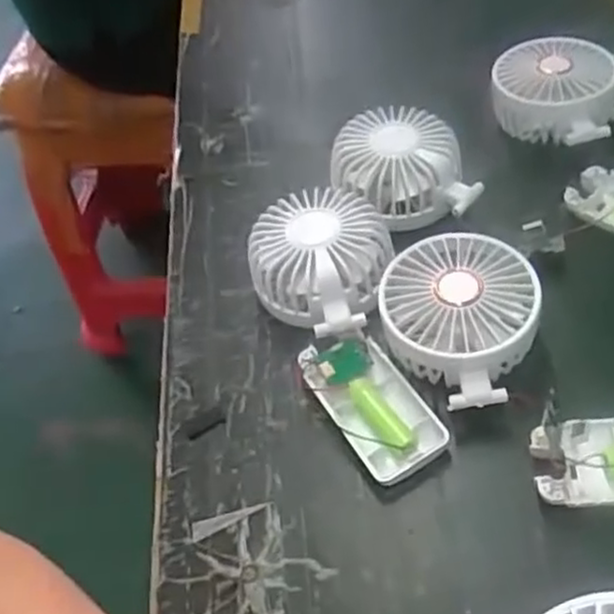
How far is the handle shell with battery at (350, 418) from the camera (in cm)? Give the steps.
Edges: (309, 344), (405, 478)
Actual size ~ 8.9 cm
Size in pixels = sqrt((405 - 309)**2 + (478 - 344)**2) = 165 px
Focal length ~ 730 px
Depth = focal length * actual size / size in pixels = 730 * 8.9 / 165 = 39.4 cm
